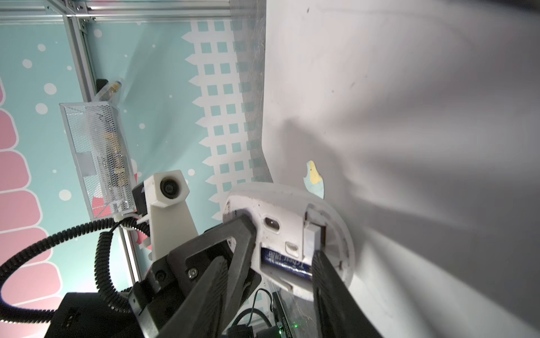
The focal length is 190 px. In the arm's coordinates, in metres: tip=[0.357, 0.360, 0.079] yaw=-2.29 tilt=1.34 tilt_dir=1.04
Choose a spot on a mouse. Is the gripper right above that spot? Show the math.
Mouse: at (280, 210)
Going straight down, the gripper lands at: (340, 253)
Error right in the picture ≈ -0.026 m
Error up in the picture ≈ 0.009 m
Picture right, in the arm's axes = (cos(yaw), sin(yaw)) = (cos(-2.29), sin(-2.29)) = (-0.659, -0.752)
Picture up, in the arm's axes = (-sin(yaw), cos(yaw)) = (0.752, -0.659)
Move = error right × picture right + error up × picture up = -0.026 × (-0.659, -0.752) + 0.009 × (0.752, -0.659) = (0.024, 0.014) m
Target = tip + move = (0.357, 0.360) + (0.024, 0.014) = (0.381, 0.374) m
Distance to move = √(0.024² + 0.014²) = 0.028 m
Lined up (within 0.02 m)? 0.028 ≥ 0.02, so no
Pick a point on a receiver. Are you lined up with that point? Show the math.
Receiver: at (312, 238)
Going straight down, the gripper lands at: (340, 253)
Error right in the picture ≈ -0.007 m
Error up in the picture ≈ 0.007 m
Picture right, in the arm's axes = (cos(yaw), sin(yaw)) = (cos(-2.29), sin(-2.29)) = (-0.659, -0.752)
Picture up, in the arm's axes = (-sin(yaw), cos(yaw)) = (0.752, -0.659)
Move = error right × picture right + error up × picture up = -0.007 × (-0.659, -0.752) + 0.007 × (0.752, -0.659) = (0.010, 0.001) m
Target = tip + move = (0.357, 0.360) + (0.010, 0.001) = (0.367, 0.361) m
Distance to move = √(0.010² + 0.001²) = 0.010 m
Lined up (within 0.02 m)? 0.010 < 0.02, so yes
